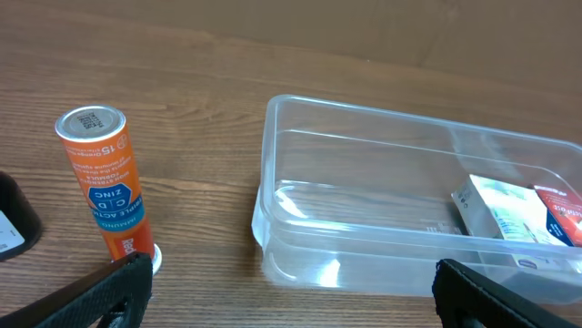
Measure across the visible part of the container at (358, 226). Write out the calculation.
Physical size ≈ 15.4 cm
Edge pixels: (414, 294), (427, 118)
Size in pixels = √((427 - 414)² + (294 - 118)²) = 176 px
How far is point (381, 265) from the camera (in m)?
0.214
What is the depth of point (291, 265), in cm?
21.4
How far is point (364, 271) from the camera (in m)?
0.223
